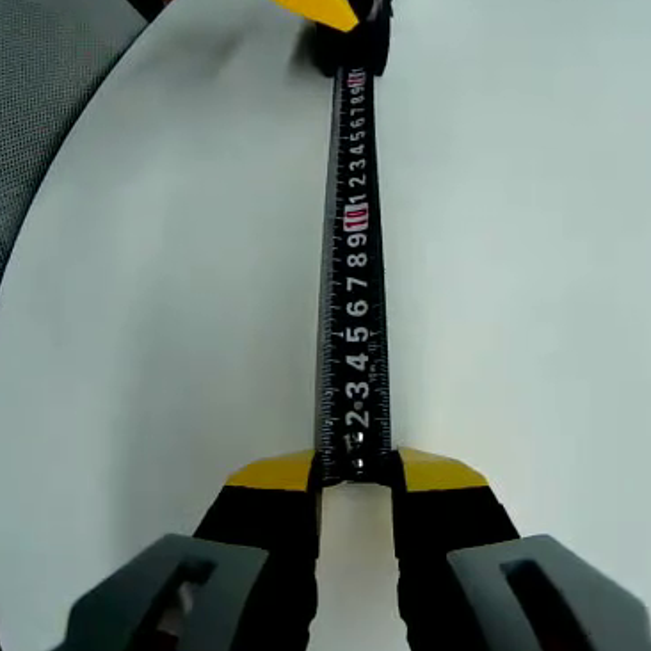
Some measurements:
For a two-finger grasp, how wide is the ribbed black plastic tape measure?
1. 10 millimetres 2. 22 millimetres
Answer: 2
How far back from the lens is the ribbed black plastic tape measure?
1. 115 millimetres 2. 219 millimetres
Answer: 1
